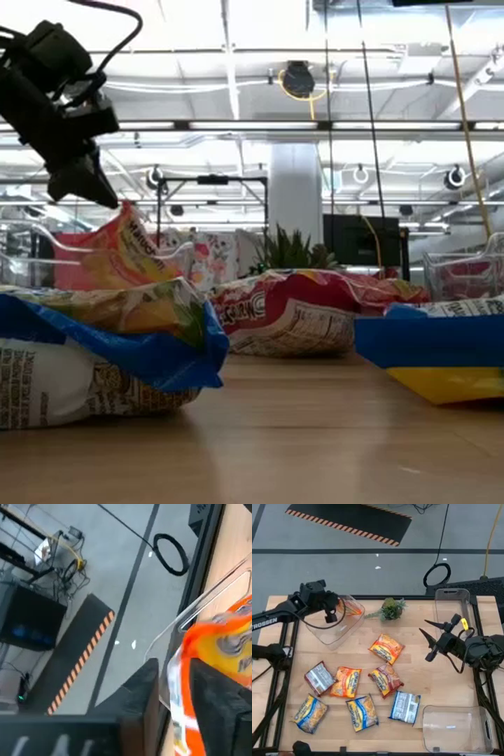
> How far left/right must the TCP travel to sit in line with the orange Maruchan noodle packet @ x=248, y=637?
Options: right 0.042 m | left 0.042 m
right 0.042 m
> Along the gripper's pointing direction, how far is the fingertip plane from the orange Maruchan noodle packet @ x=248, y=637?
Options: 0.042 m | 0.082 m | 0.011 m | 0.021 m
0.021 m
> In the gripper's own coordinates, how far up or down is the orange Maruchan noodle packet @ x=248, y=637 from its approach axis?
Up 0.010 m
